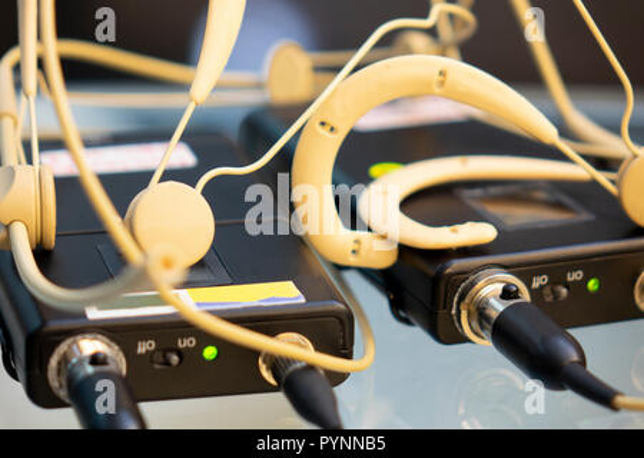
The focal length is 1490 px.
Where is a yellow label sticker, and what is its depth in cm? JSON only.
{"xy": [199, 301], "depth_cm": 29.6}
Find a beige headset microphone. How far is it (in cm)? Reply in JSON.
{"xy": [415, 85], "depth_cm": 31.2}
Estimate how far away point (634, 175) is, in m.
0.331
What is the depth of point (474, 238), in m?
0.320
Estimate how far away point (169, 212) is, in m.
0.292
